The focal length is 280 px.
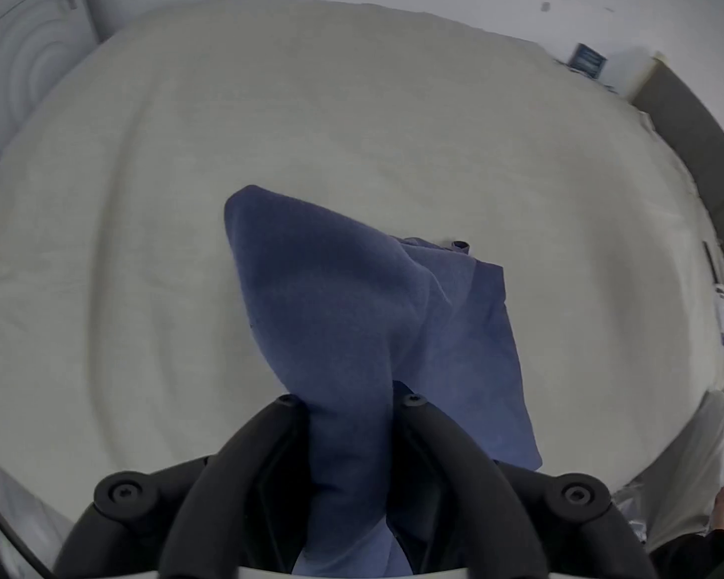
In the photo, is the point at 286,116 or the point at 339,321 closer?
the point at 339,321

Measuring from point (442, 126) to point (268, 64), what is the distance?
0.933 feet

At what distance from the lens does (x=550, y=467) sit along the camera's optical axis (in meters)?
0.208

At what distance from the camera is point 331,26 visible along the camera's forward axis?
41.1 cm

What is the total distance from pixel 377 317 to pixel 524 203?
0.297 m

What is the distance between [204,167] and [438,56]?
488mm

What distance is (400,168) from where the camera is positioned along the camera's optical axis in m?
0.285

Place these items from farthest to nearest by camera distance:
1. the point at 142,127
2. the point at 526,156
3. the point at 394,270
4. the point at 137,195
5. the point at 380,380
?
the point at 526,156 > the point at 142,127 > the point at 137,195 > the point at 394,270 > the point at 380,380

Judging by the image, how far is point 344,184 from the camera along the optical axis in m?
0.267

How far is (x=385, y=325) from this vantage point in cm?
10.9

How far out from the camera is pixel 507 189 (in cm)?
30.3

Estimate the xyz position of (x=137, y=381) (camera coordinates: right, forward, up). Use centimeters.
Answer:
(-18.5, 18.0, -8.2)

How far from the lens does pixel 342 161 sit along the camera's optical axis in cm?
27.6

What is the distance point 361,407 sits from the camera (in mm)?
90

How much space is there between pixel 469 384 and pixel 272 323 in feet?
0.581

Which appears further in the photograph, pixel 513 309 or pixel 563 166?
pixel 563 166

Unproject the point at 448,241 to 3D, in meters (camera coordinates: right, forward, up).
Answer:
(0.085, 0.265, 0.046)

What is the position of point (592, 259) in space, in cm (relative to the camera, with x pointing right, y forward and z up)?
(31.1, 29.7, 3.2)

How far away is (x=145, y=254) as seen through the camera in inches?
8.34

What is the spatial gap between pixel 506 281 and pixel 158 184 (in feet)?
1.236

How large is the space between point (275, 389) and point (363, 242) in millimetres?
148

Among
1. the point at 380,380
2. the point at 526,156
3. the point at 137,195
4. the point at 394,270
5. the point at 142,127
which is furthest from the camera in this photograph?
the point at 526,156

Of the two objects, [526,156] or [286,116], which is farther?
[526,156]
